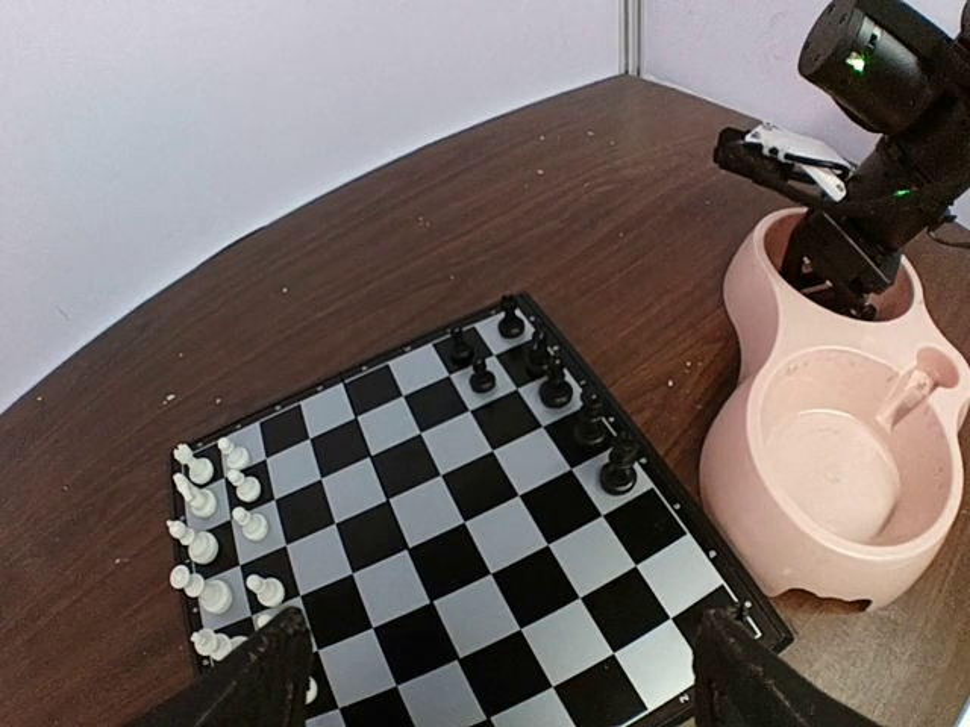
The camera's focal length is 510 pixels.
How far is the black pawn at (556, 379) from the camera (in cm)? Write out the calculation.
True span ≈ 2.9 cm
Edge pixels: (556, 358), (556, 408)
Span in the image = 408 - 358 = 50 px
Distance from the camera = focal length * true span / span in the image = 510 * 2.9 / 50 = 29.6 cm
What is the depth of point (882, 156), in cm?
22.0
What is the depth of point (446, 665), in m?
0.210
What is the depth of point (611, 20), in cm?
65.5
